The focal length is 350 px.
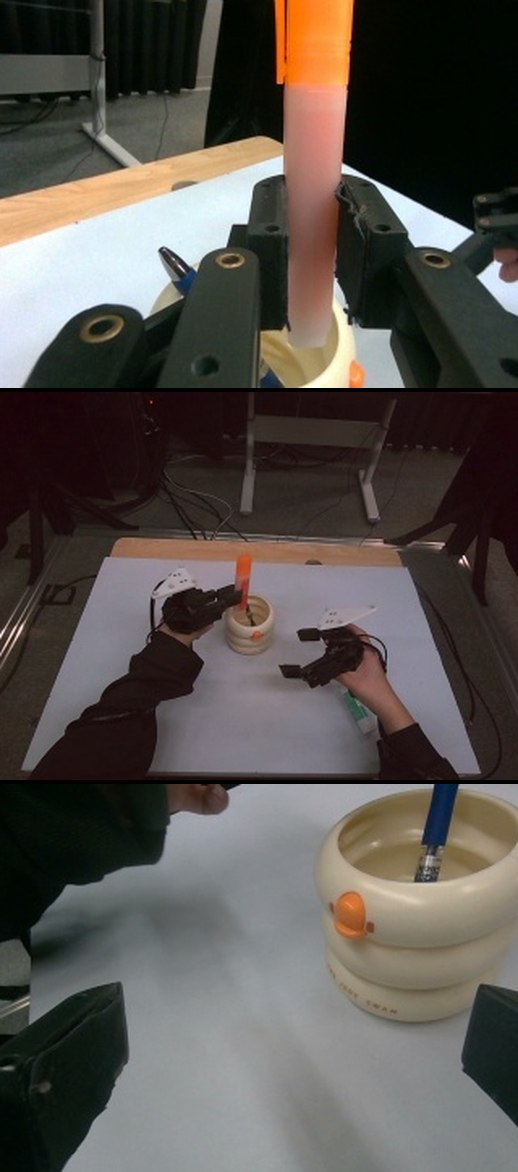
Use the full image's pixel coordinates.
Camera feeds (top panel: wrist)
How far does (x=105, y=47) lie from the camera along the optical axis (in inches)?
82.08

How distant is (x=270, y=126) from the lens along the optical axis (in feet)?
4.477

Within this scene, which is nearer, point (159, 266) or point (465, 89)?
point (159, 266)

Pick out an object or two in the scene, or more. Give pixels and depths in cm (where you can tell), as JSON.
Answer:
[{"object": "tube", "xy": [313, 201]}, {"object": "cream ringed cup", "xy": [340, 348], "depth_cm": 16.0}]

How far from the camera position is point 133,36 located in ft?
7.175

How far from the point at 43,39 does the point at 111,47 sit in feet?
1.593

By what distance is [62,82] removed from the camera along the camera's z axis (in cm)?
159.0

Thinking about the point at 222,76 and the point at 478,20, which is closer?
the point at 478,20

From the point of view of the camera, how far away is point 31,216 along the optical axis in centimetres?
36.7

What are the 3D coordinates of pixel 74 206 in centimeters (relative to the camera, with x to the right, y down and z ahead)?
(-20.0, 1.3, 39.3)

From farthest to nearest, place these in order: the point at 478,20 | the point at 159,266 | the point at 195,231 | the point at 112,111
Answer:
the point at 112,111 → the point at 478,20 → the point at 195,231 → the point at 159,266

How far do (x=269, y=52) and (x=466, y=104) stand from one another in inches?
29.16

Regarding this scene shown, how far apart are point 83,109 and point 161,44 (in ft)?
2.212

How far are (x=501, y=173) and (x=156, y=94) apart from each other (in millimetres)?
2268

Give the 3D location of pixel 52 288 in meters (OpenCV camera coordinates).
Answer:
(-0.157, 0.072, 0.275)

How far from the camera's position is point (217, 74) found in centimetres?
147.4

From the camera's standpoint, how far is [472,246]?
19.9cm

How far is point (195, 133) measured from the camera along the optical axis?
2098 mm
